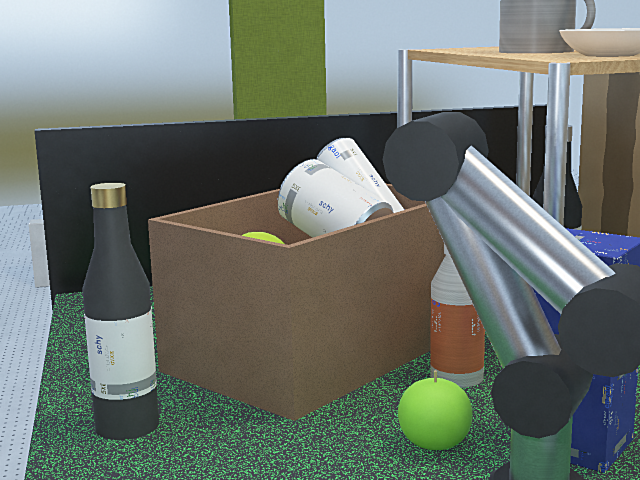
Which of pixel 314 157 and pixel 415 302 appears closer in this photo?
pixel 415 302

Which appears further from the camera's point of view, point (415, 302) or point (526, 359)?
point (415, 302)

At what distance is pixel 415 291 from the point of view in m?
0.98

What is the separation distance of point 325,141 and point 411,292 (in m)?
0.44

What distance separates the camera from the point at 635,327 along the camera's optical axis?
21.30 inches

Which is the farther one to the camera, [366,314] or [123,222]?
[366,314]

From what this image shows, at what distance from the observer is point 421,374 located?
3.150 ft

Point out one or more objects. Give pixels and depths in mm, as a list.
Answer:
- bowl [604, 41]: 943 mm

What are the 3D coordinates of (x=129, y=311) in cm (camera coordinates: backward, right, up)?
(-80.2, -16.9, -6.4)

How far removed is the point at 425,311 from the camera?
3.303 feet

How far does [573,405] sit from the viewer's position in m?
0.61

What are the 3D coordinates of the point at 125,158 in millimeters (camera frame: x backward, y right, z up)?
(-1294, -279, 117)

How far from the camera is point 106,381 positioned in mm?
815

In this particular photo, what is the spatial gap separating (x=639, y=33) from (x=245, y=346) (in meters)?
0.52

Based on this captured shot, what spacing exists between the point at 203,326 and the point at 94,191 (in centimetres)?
20.0

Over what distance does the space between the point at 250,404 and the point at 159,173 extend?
516 millimetres

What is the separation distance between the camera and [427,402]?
770 millimetres

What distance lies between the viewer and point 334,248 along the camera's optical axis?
2.842ft
